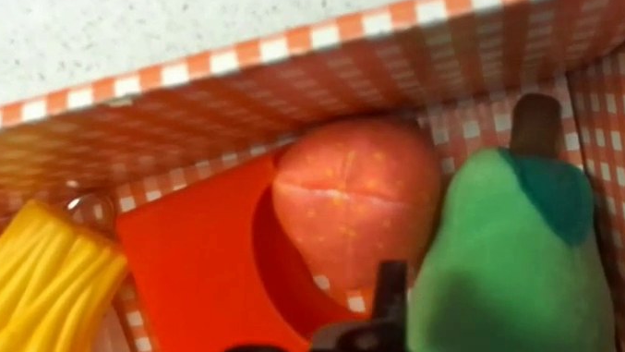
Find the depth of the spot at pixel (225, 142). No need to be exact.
22 cm
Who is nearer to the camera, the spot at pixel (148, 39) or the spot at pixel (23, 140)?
the spot at pixel (23, 140)
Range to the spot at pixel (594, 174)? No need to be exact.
21 cm
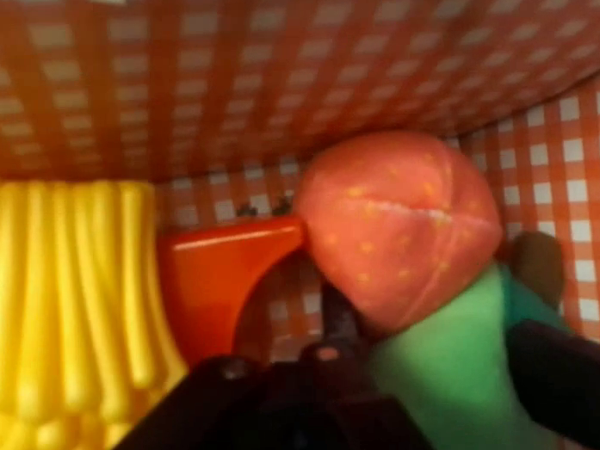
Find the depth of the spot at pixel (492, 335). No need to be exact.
15 cm
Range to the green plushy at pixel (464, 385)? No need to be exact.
15 cm
